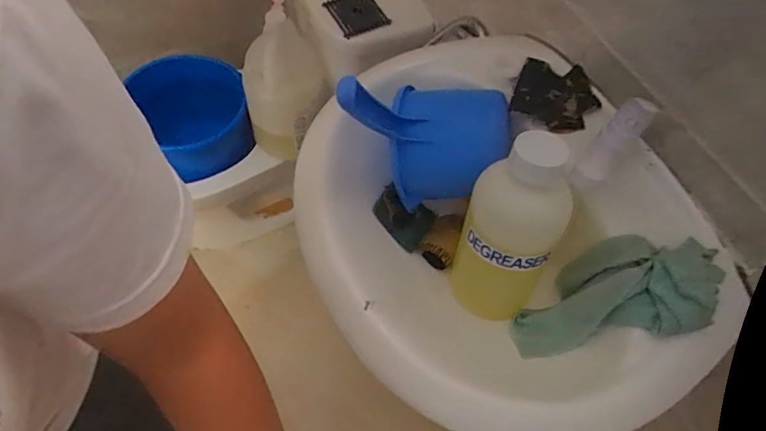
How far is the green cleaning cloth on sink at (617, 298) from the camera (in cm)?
50.7
